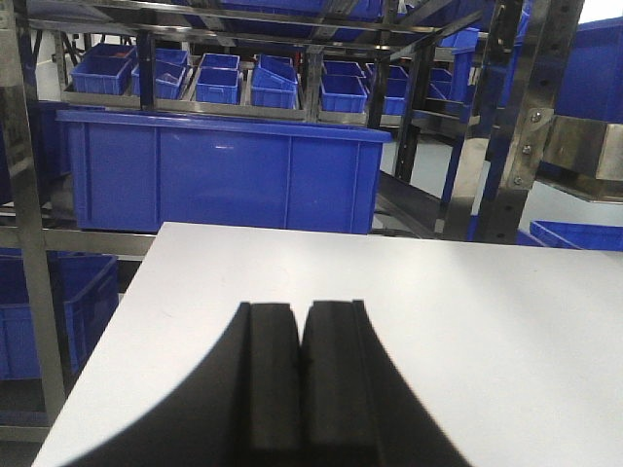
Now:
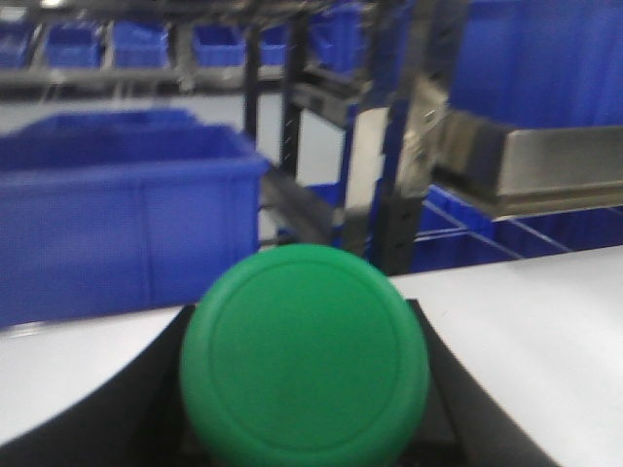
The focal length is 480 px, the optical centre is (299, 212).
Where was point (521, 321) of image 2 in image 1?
[607, 291]
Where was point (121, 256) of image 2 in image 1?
[268, 197]
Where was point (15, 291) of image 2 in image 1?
[190, 210]
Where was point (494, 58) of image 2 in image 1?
[604, 74]
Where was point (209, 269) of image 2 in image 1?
[332, 220]
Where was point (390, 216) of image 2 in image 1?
[493, 207]
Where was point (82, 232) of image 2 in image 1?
[245, 172]
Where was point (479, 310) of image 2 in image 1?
[568, 279]
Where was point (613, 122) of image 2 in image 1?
out of view
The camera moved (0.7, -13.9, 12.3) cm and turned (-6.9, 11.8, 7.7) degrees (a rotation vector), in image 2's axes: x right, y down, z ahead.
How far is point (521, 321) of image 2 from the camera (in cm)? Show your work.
In image 1: (607, 291)
Lens distortion: small
Corrected for the turn = (607, 291) rotated by (6.9, -11.8, -7.7) degrees = (484, 196)
Shift in y = 196 − 321 = -125 px
Pixels from centre = 196 − 212 = -16 px
Depth = (focal length × move down − pixels from centre × move ahead) ÷ shift = (480 × (-13.9) − (-16) × 12.3) ÷ (-125) = (-6672 − (-196.8)) ÷ (-125) = -6475.2 ÷ (-125) = 51.8 cm
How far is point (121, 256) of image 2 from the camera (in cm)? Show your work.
In image 1: (268, 197)
Lens distortion: small
Corrected for the turn = (268, 197) rotated by (6.9, -11.8, -7.7) degrees = (159, 148)
Shift in y = 148 − 256 = -108 px
Pixels from centre = 148 − 212 = -64 px
Depth = (focal length × move down − pixels from centre × move ahead) ÷ shift = (480 × (-13.9) − (-64) × 12.3) ÷ (-108) = (-6672 − (-787.2)) ÷ (-108) = -5884.8 ÷ (-108) = 54.5 cm
